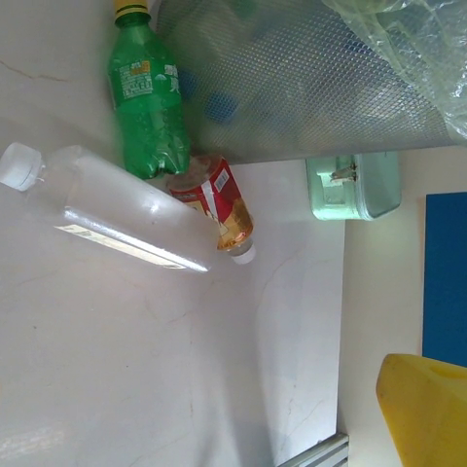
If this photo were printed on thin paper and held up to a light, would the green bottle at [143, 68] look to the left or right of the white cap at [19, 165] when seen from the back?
Left

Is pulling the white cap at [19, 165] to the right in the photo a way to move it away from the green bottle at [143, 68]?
No

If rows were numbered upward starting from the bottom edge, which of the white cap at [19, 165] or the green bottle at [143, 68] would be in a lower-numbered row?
The white cap

